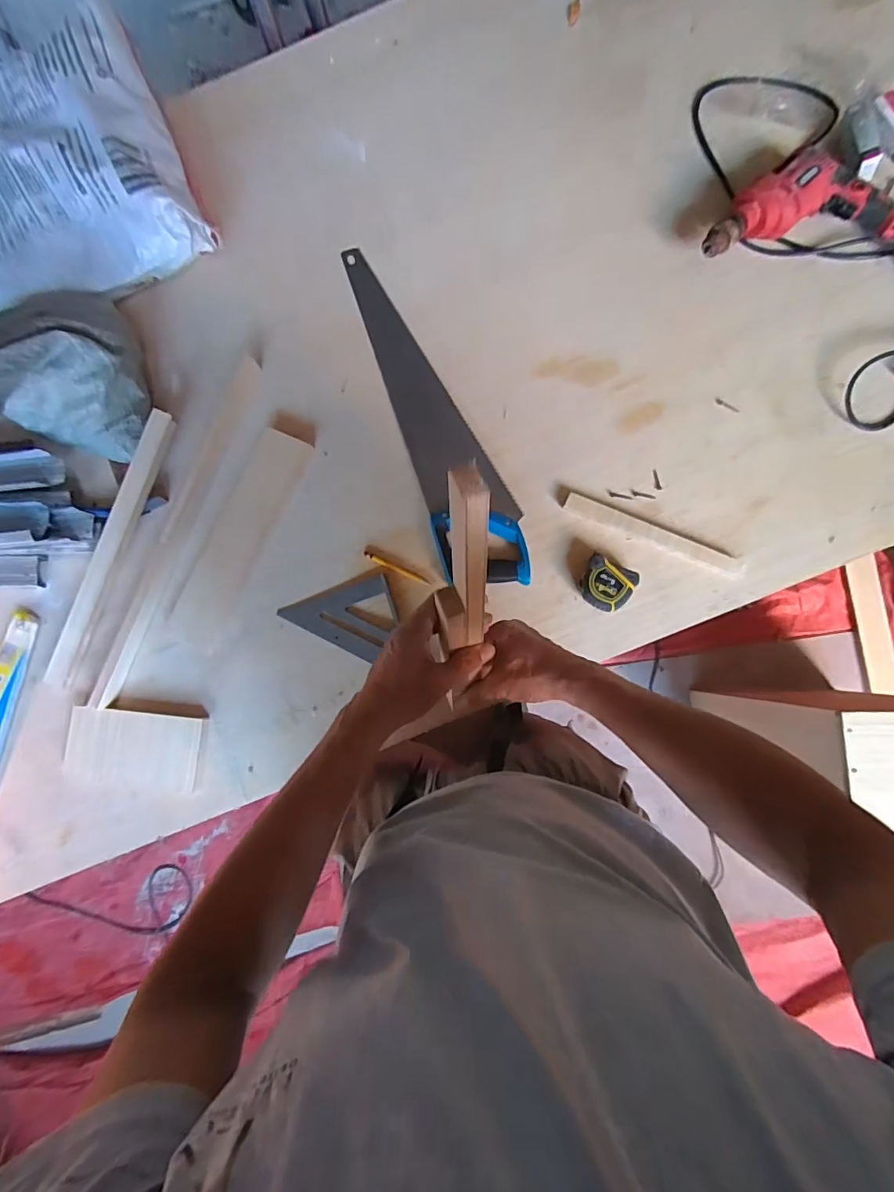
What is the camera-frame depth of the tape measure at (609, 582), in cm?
71.6
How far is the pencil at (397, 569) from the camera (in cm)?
76.1
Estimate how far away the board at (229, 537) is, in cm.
78.2
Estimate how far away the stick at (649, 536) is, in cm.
73.6
